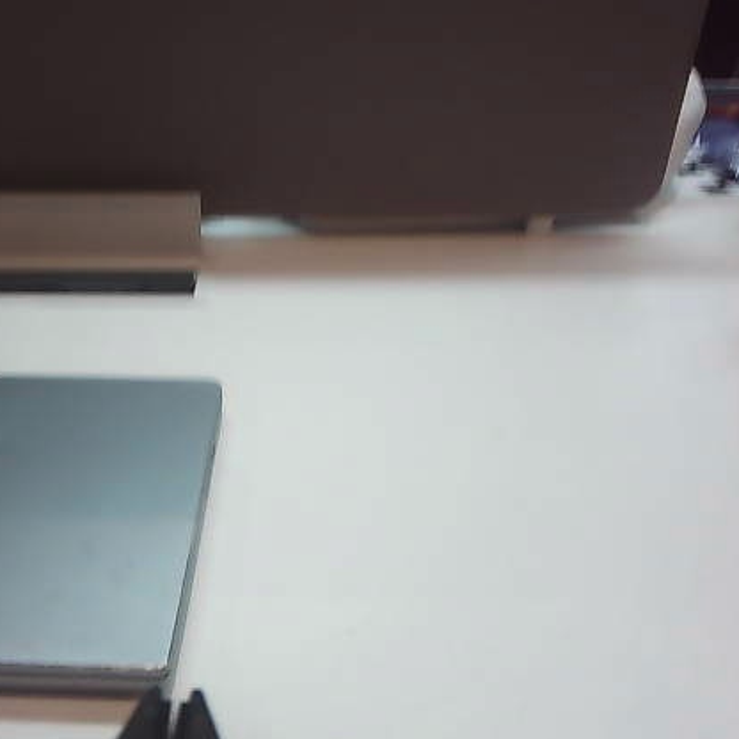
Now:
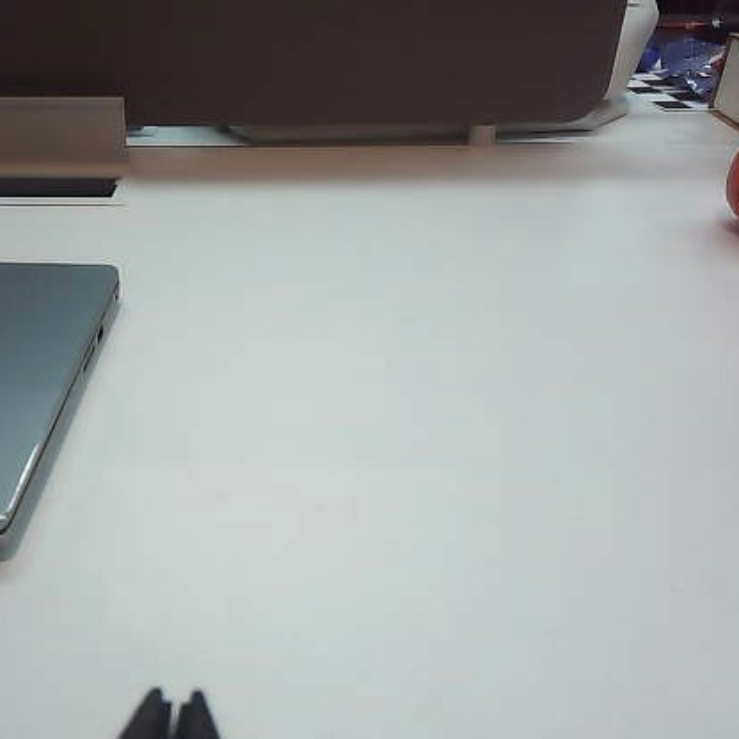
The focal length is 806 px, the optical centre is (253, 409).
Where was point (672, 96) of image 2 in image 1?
[715, 180]
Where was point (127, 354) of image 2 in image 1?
[236, 473]
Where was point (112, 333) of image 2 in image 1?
[219, 449]
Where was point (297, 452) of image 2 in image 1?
[413, 583]
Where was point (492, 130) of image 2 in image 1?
[549, 220]
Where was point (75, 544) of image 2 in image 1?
[224, 682]
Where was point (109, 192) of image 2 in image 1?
[191, 289]
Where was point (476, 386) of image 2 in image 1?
[572, 511]
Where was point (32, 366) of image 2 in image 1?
[162, 496]
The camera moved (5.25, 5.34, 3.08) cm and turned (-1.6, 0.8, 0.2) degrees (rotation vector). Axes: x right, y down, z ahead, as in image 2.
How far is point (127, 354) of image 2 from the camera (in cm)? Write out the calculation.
Same point in image 1: (236, 473)
Lens distortion: small
Corrected for the turn = (236, 473) rotated by (1.6, -0.8, -0.2) degrees = (225, 450)
Shift in x = 225 - 127 = 98 px
Pixels from centre = 225 - 253 = -28 px
Depth = (focal length × move right - pixels from centre × move ahead) / shift = (806 × 5.25 - (-28) × 3.08) / 98 = (4231.5 - (-86.24)) / 98 = 4317.74 / 98 = 44.1 cm
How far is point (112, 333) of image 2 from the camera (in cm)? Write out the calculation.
Same point in image 1: (219, 449)
Lens distortion: small
Corrected for the turn = (219, 449) rotated by (1.6, -0.8, -0.2) degrees = (208, 427)
Shift in x = 208 - 112 = 96 px
Pixels from centre = 208 - 253 = -45 px
Depth = (focal length × move right - pixels from centre × move ahead) / shift = (806 × 5.25 - (-45) × 3.08) / 96 = (4231.5 - (-138.6)) / 96 = 4370.1 / 96 = 45.5 cm
